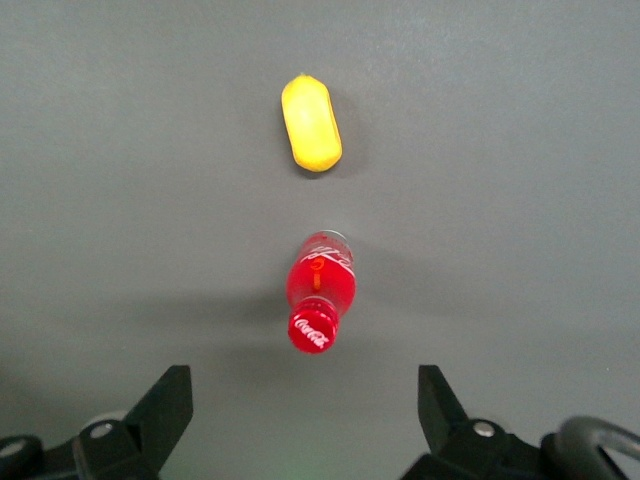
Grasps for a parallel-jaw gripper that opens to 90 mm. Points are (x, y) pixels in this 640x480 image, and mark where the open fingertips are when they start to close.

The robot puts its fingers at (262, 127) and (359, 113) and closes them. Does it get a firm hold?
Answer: Yes

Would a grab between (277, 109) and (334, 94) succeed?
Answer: Yes

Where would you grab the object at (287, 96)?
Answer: [[278, 134], [345, 117]]

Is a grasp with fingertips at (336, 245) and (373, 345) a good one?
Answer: No

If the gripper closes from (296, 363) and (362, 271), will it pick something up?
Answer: Yes

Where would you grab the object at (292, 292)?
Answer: [[265, 335], [367, 281]]

